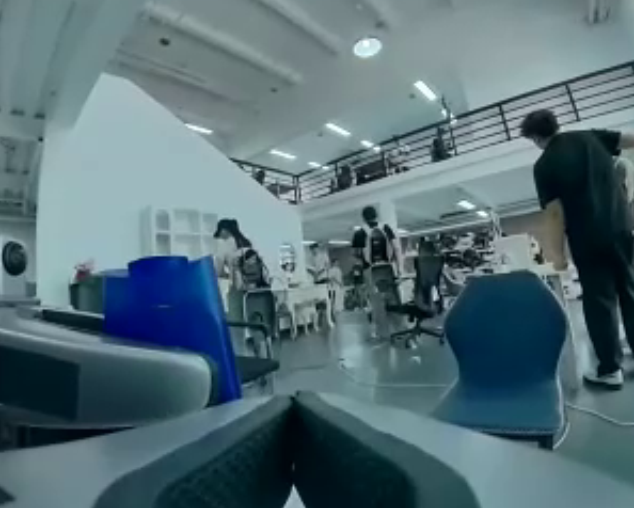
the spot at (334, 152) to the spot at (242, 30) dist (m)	3.21
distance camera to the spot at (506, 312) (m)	1.11
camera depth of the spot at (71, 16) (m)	1.39
